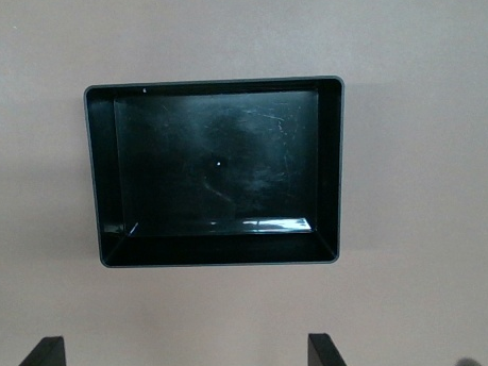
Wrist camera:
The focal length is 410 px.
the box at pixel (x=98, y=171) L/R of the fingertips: Left
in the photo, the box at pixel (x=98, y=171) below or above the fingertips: Above
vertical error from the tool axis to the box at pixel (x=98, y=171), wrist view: Up 41 millimeters
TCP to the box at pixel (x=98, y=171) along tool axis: 389 millimeters
